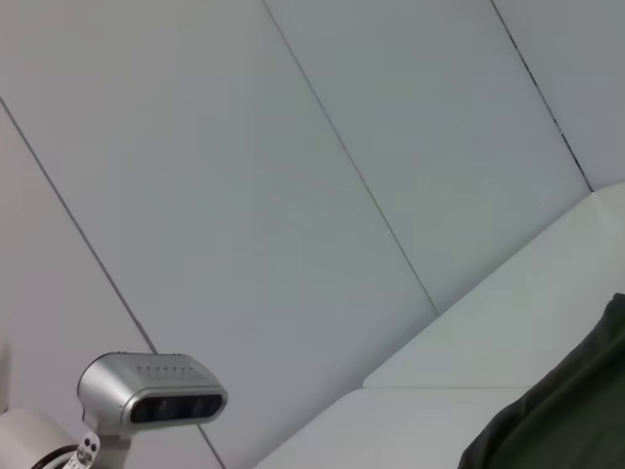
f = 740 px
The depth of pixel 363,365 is 1.038 meters.
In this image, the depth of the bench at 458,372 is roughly 0.836 meters.
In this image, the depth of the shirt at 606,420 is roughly 0.564 meters.
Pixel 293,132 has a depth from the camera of 1.049 meters.
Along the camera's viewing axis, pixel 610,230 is 0.996 meters out.
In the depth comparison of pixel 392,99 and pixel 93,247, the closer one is pixel 93,247.
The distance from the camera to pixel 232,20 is 1.030 meters.
